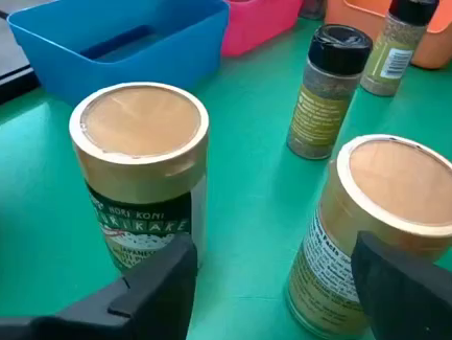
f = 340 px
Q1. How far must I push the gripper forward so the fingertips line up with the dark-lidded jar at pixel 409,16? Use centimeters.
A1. about 28.7 centimeters

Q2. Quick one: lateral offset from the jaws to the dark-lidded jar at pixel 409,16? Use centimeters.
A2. right 16.0 centimeters

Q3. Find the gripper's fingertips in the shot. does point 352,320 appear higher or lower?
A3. lower

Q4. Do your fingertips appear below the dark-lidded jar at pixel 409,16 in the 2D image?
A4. yes

